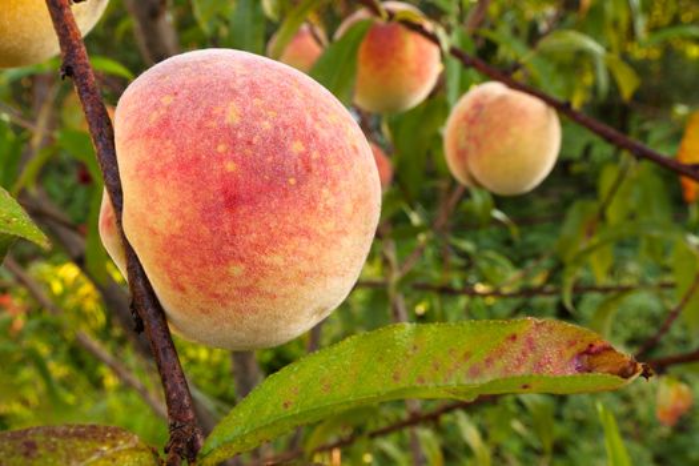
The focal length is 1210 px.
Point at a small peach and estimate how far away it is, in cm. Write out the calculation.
Location: (501, 140)
Endpoints: (445, 128), (557, 152)
Apparent size = sqrt((557 - 445)**2 + (152 - 128)**2) = 115 px
Real size ~ 5.3 cm
Distance from the camera = focal length * real size / apparent size = 1210 * 5.3 / 115 = 55.8 cm
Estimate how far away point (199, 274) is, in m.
0.309
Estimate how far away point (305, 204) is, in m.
0.313
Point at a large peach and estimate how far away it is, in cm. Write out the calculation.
Location: (242, 196)
Endpoints: (192, 52), (293, 337)
Apparent size = sqrt((293 - 192)**2 + (337 - 52)**2) = 302 px
Real size ~ 7.8 cm
Distance from the camera = focal length * real size / apparent size = 1210 * 7.8 / 302 = 31.3 cm
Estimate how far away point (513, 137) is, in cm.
55.3
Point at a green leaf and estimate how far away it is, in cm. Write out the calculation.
Location: (424, 374)
Endpoints: (216, 426), (635, 362)
Apparent size = sqrt((635 - 216)**2 + (426 - 362)**2) = 424 px
Real size ~ 10.4 cm
Distance from the camera = focal length * real size / apparent size = 1210 * 10.4 / 424 = 29.7 cm
